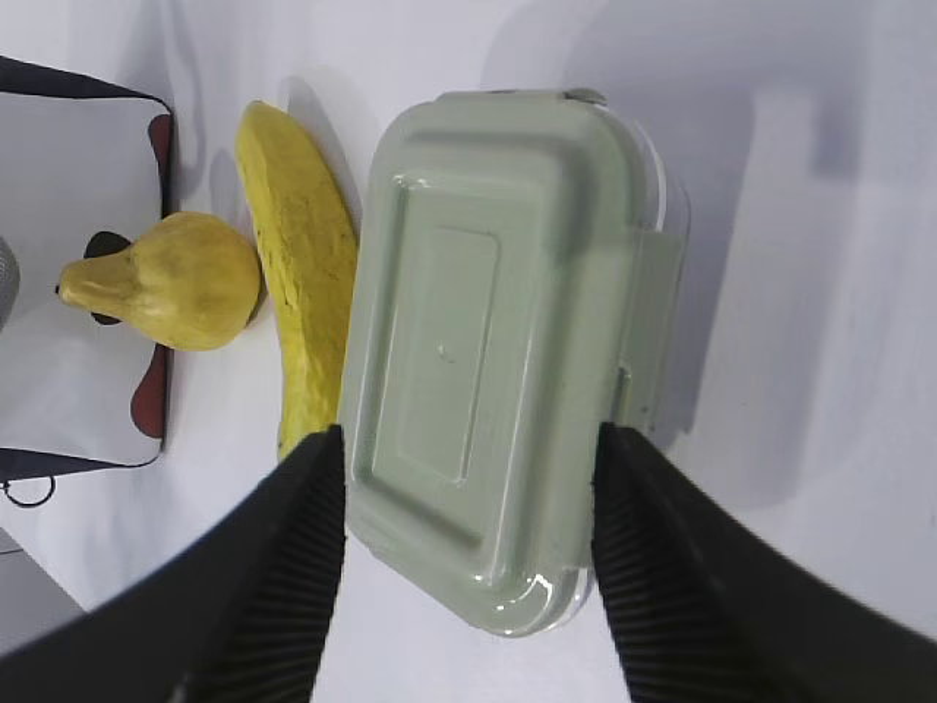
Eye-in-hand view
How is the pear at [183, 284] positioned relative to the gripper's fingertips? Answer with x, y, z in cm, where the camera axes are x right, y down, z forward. (-14.1, -4.5, 23.6)
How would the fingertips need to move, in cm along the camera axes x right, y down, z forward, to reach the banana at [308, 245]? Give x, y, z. (-7.1, -6.0, 19.4)
